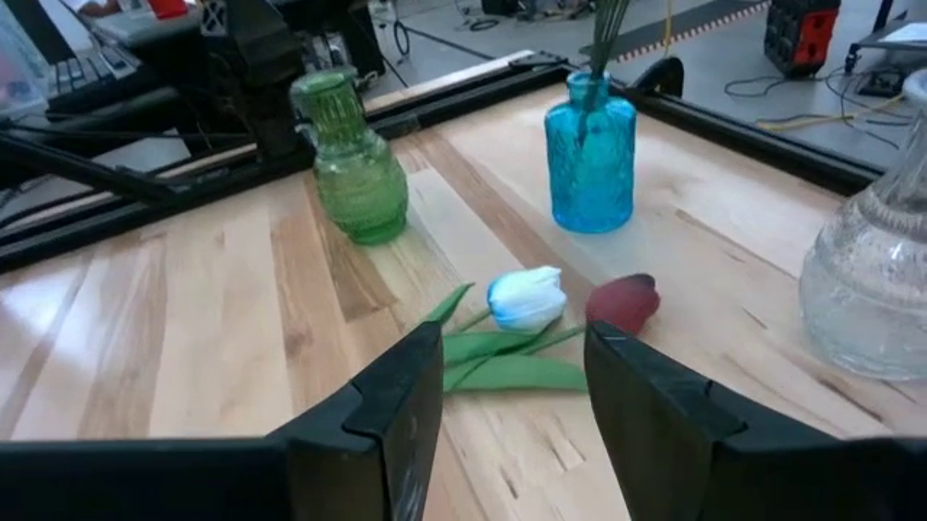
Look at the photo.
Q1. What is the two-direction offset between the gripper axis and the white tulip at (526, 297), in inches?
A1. right by 0.8 in, then down by 2.2 in

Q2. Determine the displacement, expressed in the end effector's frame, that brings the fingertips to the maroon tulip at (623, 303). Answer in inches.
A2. right by 2.9 in, then down by 2.2 in, then forward by 5.5 in

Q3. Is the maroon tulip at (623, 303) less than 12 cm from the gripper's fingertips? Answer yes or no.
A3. no

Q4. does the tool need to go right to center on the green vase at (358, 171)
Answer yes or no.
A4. no

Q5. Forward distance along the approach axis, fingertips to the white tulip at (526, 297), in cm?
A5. ~14.9 cm

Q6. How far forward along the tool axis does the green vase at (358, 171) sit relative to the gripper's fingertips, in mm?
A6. ~261 mm

